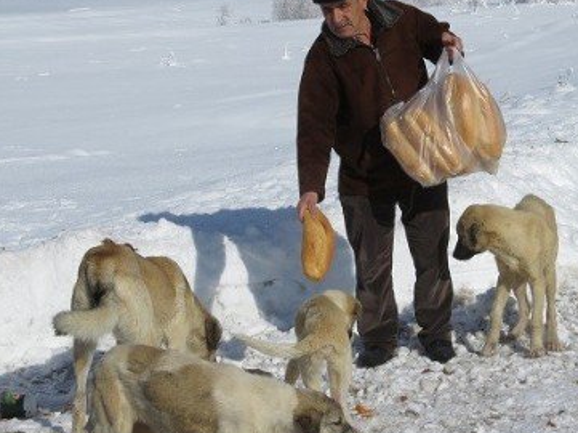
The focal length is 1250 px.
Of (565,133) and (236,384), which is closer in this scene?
(236,384)

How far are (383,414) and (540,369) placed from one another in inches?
50.5

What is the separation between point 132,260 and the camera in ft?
26.3

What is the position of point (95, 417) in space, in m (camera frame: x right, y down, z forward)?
(-1.01, 1.05, 6.55)

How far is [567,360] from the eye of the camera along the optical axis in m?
8.82

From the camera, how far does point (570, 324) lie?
9.54 m

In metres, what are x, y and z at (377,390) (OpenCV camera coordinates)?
(0.61, 1.20, 8.56)

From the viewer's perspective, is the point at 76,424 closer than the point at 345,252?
Yes

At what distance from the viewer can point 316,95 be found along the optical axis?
8990 mm

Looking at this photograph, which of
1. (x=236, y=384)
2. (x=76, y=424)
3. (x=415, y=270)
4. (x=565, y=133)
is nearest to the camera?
(x=236, y=384)

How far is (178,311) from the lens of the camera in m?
8.30

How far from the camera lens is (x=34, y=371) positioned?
9.23 m

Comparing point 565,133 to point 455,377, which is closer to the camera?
point 455,377

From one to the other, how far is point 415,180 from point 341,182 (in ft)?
2.17

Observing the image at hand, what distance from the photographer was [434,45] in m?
9.08

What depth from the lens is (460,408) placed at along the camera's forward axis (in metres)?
8.09

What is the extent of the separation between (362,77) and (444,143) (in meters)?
0.81

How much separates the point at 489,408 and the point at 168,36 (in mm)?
44488

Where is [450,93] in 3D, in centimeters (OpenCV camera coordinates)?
(112, -85, 870)

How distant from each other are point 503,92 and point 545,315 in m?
15.5

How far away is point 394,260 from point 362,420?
8.38 feet

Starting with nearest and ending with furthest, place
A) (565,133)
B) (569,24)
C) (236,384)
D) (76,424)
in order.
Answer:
(236,384), (76,424), (565,133), (569,24)

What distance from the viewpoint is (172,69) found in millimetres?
35852
